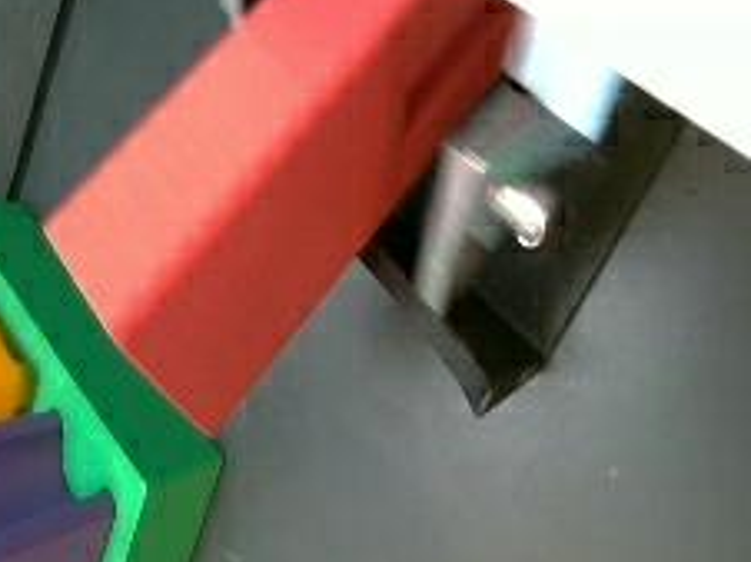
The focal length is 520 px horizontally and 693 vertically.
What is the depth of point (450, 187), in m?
0.132
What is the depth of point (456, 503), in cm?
20.2
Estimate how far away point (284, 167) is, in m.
0.105
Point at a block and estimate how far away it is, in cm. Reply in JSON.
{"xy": [227, 214], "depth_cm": 10.1}
